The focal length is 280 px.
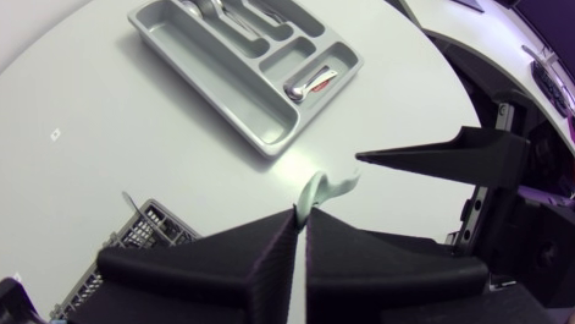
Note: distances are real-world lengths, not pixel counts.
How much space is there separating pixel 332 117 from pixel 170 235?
1.077 feet

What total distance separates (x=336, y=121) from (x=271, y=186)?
0.162 m

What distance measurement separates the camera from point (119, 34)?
0.417m

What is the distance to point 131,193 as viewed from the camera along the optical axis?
0.332 m

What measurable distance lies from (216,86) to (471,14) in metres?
1.172

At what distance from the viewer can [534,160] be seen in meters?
1.315

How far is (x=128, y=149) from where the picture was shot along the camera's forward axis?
0.351m

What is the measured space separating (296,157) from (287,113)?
6.8cm

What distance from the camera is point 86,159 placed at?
327 mm

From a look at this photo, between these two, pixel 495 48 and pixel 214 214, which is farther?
pixel 495 48

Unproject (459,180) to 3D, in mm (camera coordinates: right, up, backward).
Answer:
(84, -10, -117)

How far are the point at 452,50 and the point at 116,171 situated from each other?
222.5 cm

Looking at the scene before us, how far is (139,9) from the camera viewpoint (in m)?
0.379

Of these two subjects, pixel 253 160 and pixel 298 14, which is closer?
pixel 253 160

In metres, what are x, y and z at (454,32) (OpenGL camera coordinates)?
(0.570, 0.439, -0.747)

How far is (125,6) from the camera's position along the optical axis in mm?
445

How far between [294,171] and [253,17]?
1.046 feet

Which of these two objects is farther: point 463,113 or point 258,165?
point 463,113

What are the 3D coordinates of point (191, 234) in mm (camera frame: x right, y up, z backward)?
(-84, -63, -225)

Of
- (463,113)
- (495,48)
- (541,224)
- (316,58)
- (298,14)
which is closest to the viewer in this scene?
(541,224)

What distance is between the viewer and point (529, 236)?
106 millimetres

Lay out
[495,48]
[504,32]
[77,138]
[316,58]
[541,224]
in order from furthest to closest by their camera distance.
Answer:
[504,32] → [495,48] → [316,58] → [77,138] → [541,224]

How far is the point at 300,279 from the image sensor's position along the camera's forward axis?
344 mm
